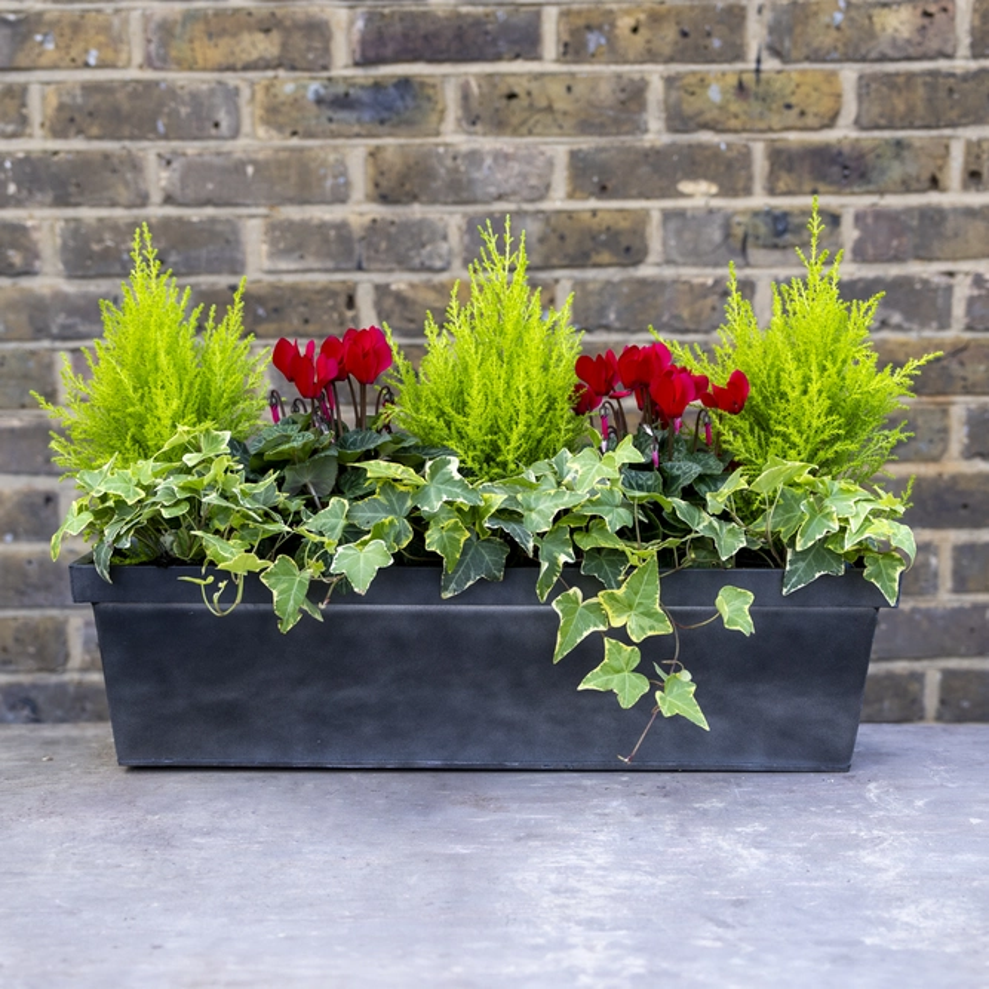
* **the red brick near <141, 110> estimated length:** 18.0cm
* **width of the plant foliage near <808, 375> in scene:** 19.5cm
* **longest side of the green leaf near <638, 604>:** 6.5cm
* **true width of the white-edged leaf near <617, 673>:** 5.0cm
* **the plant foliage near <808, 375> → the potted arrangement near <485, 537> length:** 28.6cm
